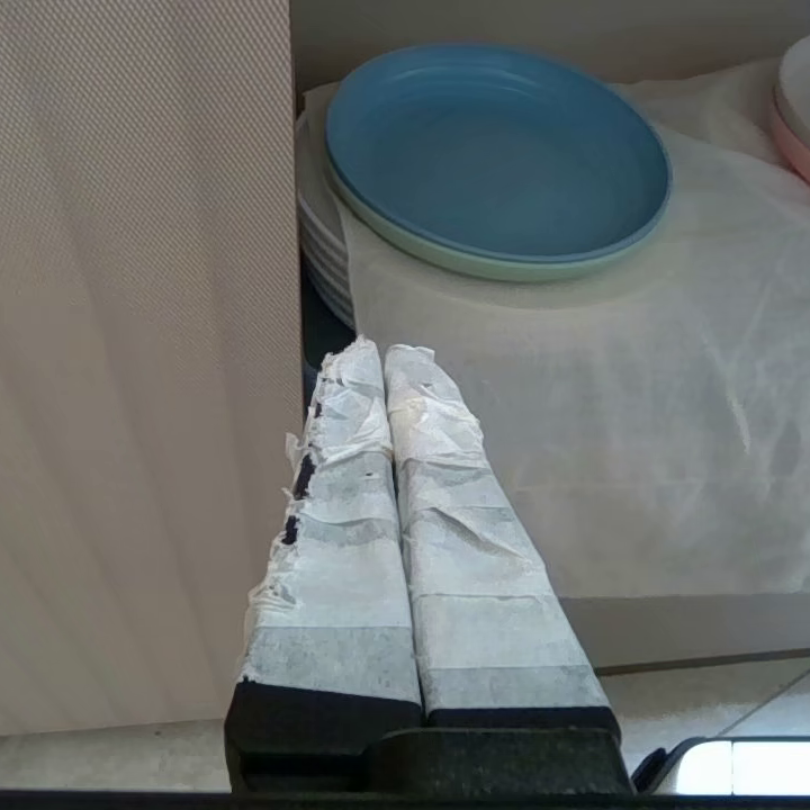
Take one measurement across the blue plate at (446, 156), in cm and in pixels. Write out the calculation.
Actual span ≈ 19.2 cm
Edge pixels: (324, 139), (672, 188)
Apparent span = √((672 − 324)² + (188 − 139)²) = 351 px
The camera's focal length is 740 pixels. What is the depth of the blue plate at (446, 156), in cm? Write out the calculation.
Depth = focal length × actual span / apparent span = 740 × 19.2 / 351 = 40.5 cm
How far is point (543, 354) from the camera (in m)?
0.36
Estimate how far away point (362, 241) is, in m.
0.37
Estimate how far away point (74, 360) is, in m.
0.29
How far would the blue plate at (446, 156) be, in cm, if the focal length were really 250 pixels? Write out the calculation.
Depth = focal length × actual span / apparent span = 250 × 19.2 / 351 = 13.7 cm
